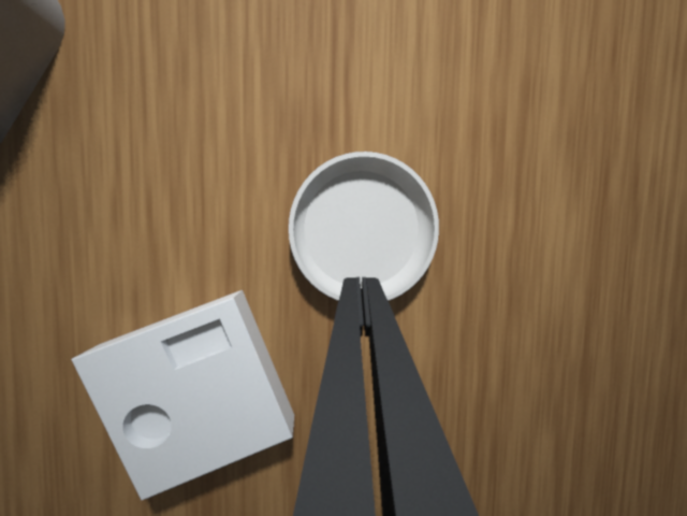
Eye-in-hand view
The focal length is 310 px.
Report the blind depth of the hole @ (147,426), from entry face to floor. 7 mm
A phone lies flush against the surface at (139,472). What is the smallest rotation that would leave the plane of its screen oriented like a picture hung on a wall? 90 deg
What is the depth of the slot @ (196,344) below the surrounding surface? 4 mm
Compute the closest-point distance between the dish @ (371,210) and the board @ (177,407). 34 mm
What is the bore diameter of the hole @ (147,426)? 22 mm
